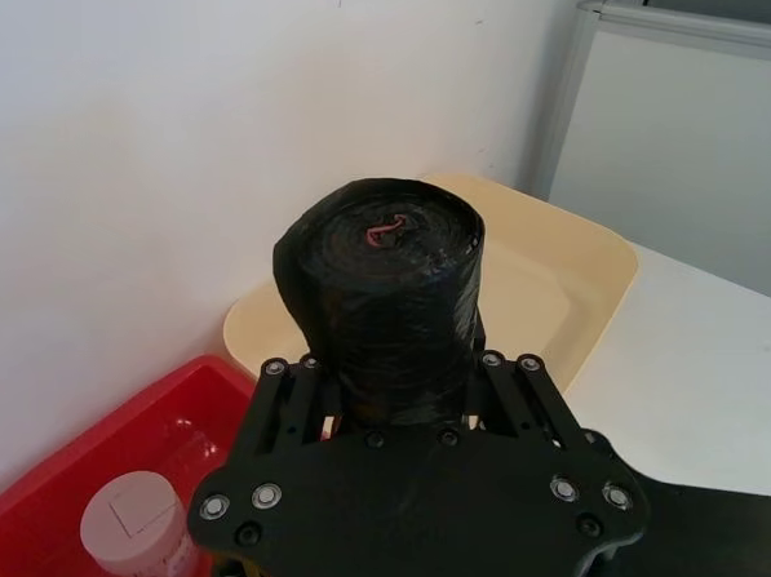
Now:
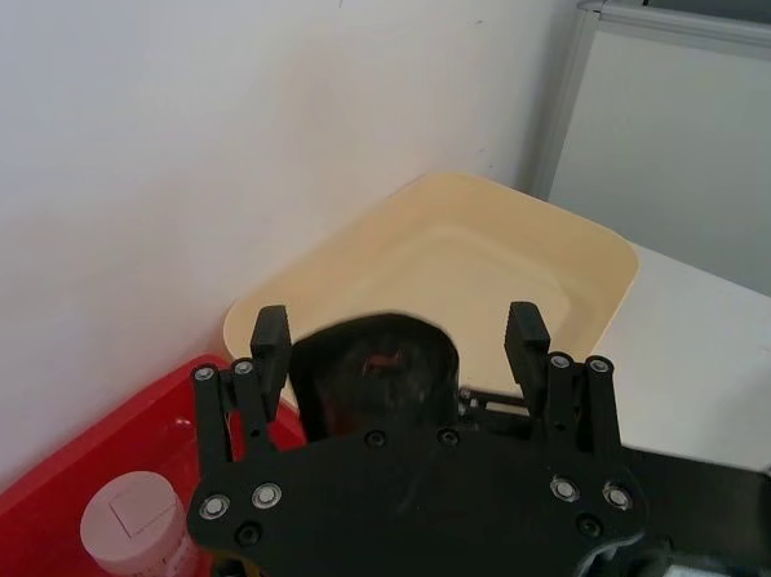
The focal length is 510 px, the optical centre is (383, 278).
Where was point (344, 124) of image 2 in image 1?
[344, 124]
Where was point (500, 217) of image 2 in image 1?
[500, 217]
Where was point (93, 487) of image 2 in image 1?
[93, 487]
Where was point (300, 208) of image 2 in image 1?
[300, 208]
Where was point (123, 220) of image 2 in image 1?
[123, 220]
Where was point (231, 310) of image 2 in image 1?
[231, 310]
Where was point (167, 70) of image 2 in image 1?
[166, 71]
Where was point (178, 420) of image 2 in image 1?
[179, 420]
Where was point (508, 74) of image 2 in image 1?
[508, 74]
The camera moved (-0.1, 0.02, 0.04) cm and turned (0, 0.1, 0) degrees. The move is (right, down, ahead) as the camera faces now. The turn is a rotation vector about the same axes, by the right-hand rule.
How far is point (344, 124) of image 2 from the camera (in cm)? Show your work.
Same point in image 1: (344, 124)
Lens distortion: small
Corrected for the turn = (344, 124) rotated by (0, -0.1, 0) degrees = (343, 124)
Disparity in x = 343 - 344 = -1 px, too small to triangulate
Depth ≈ 46.0 cm
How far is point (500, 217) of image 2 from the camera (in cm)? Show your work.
Same point in image 1: (500, 217)
Lens distortion: small
Corrected for the turn = (500, 217) rotated by (0, -0.1, 0) degrees = (499, 217)
Disparity in x = 499 - 500 = -1 px, too small to triangulate
Depth ≈ 61.3 cm
